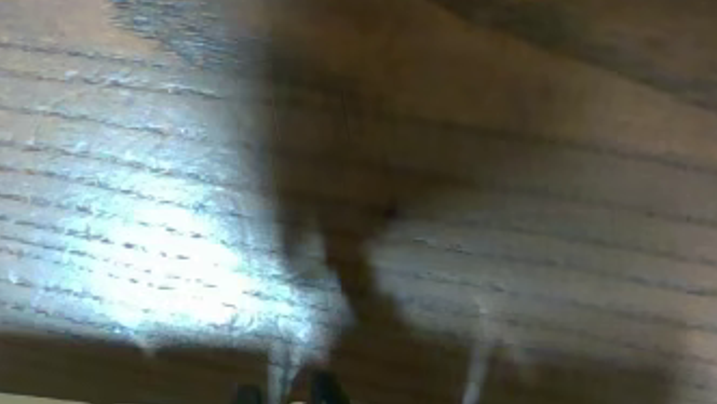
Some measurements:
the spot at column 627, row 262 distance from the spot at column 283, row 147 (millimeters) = 57
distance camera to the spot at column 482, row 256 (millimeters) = 115
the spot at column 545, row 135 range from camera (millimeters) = 109
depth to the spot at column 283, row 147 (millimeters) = 109
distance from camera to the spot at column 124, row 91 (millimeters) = 105
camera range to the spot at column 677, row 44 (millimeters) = 105
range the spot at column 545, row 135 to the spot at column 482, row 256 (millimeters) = 21
